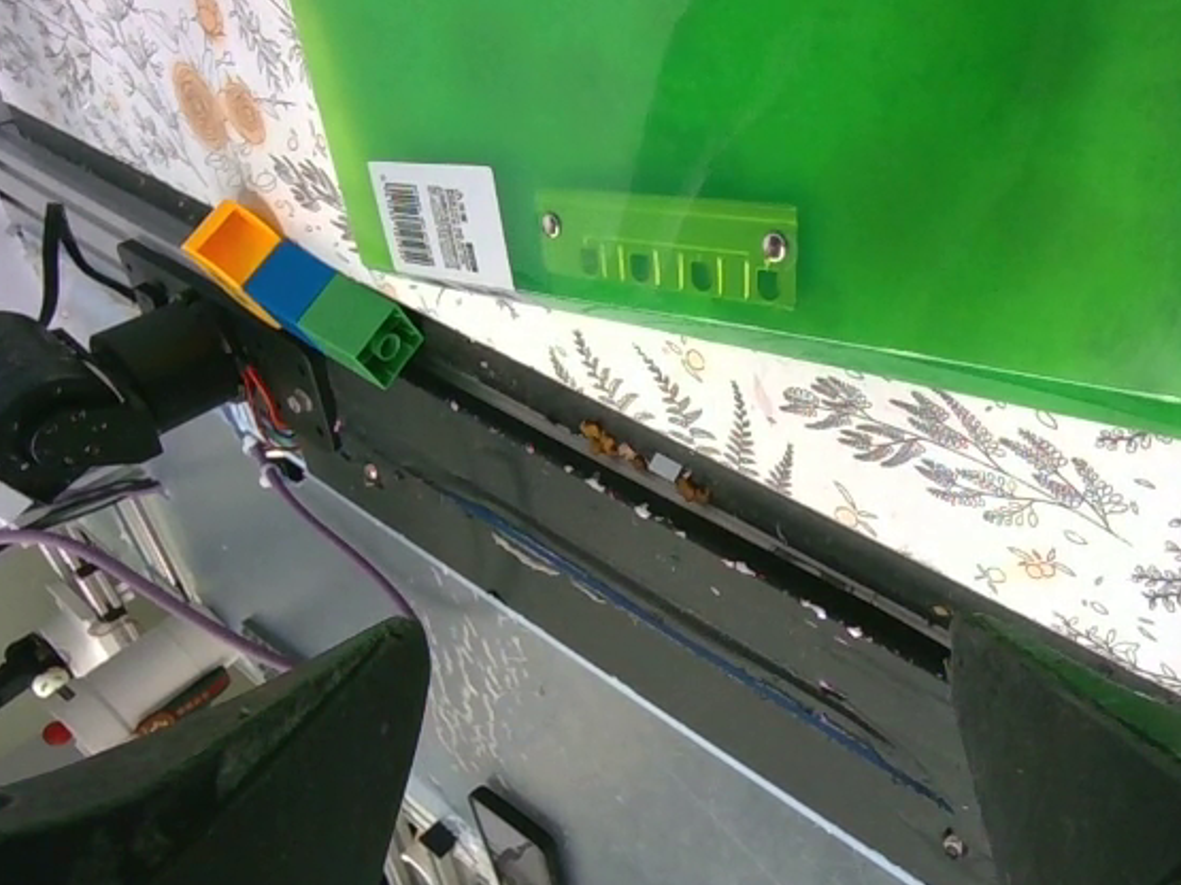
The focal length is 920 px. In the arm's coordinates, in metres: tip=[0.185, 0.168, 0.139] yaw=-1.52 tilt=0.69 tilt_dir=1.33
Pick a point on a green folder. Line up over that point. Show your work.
Green folder: at (905, 188)
Where the gripper would land: (1018, 321)
Gap right in the image ≈ -0.036 m
Gap up in the image ≈ 0.026 m
Image right, in the arm's axes = (cos(yaw), sin(yaw)) = (cos(-1.52), sin(-1.52)) = (0.051, -0.999)
Image up, in the arm's axes = (-sin(yaw), cos(yaw)) = (0.999, 0.051)
Move = gap right · image right + gap up · image up = -0.036 · (0.051, -0.999) + 0.026 · (0.999, 0.051) = (0.024, 0.037) m
Target = tip + move = (0.185, 0.168) + (0.024, 0.037) = (0.209, 0.205) m
Length of the move = √(0.024² + 0.037²) = 0.044 m
Lined up before the move (within 0.02 m)? 0.044 ≥ 0.02, so no
